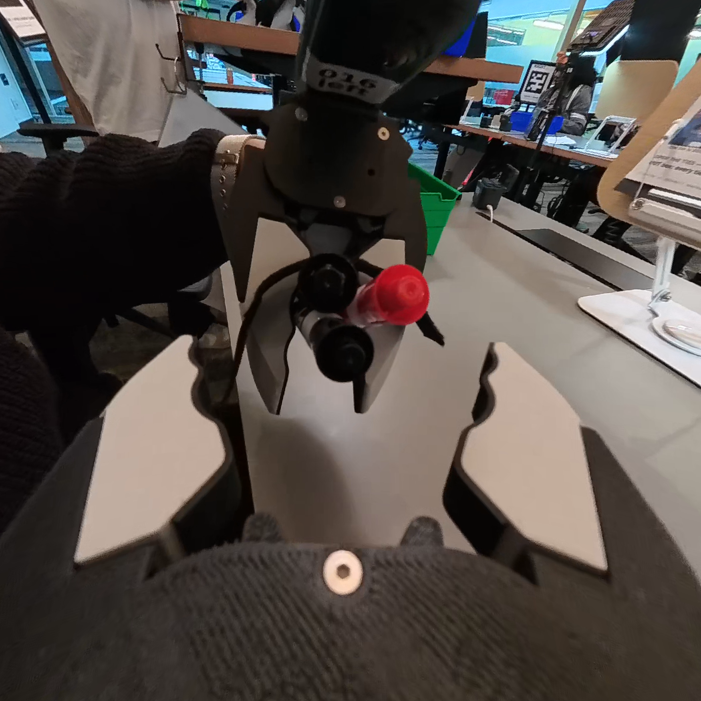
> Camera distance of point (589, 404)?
Its depth is about 0.320 m.
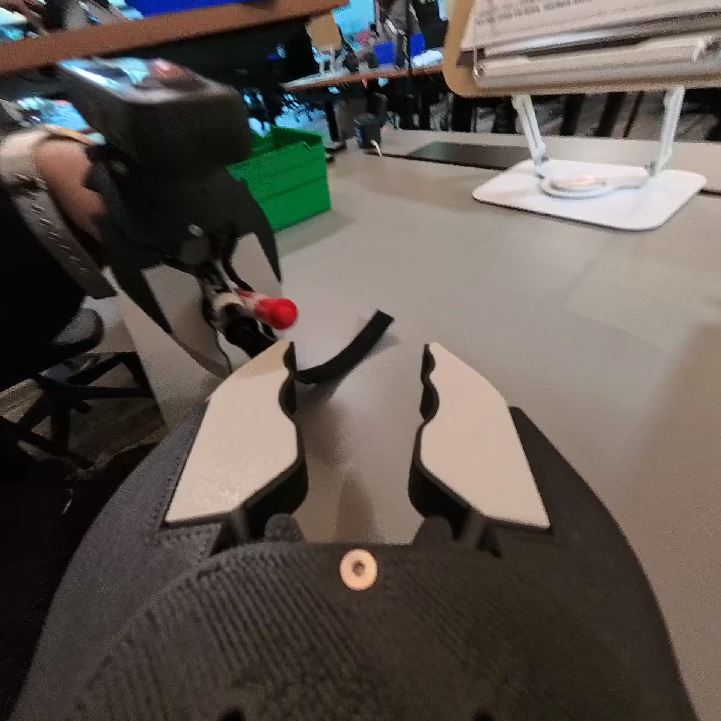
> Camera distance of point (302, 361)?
Its depth is about 0.276 m.
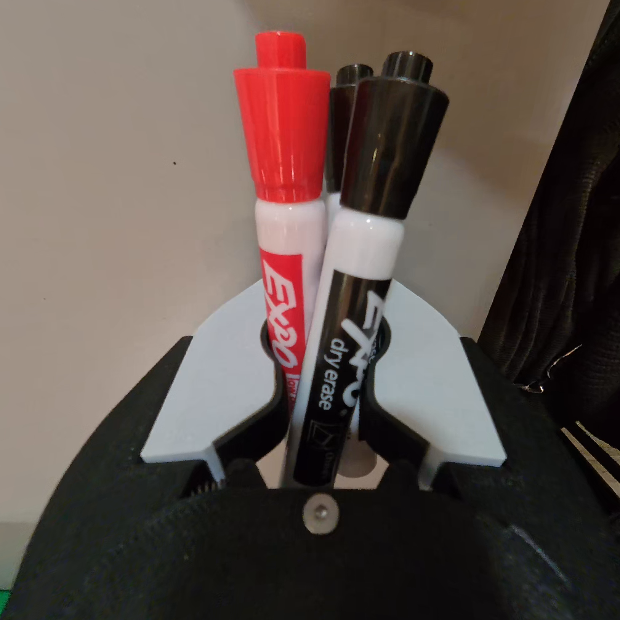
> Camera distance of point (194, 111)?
Its depth is about 0.114 m.
